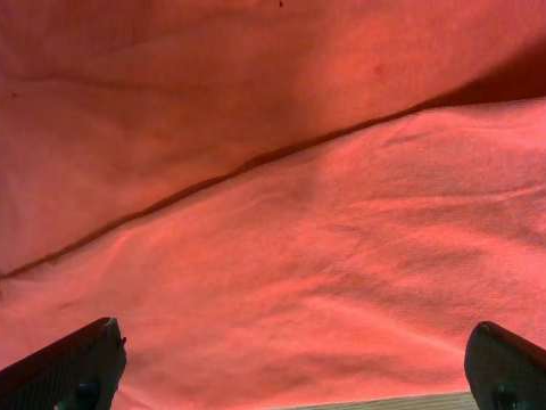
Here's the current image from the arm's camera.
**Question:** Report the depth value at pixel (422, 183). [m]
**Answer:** 0.167 m

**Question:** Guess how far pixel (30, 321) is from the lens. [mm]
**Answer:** 276 mm

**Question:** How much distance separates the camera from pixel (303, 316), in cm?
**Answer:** 20.2 cm

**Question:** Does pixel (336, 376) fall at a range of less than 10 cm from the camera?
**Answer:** No

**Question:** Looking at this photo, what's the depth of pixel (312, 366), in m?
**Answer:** 0.207 m

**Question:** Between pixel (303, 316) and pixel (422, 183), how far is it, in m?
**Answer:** 0.095 m

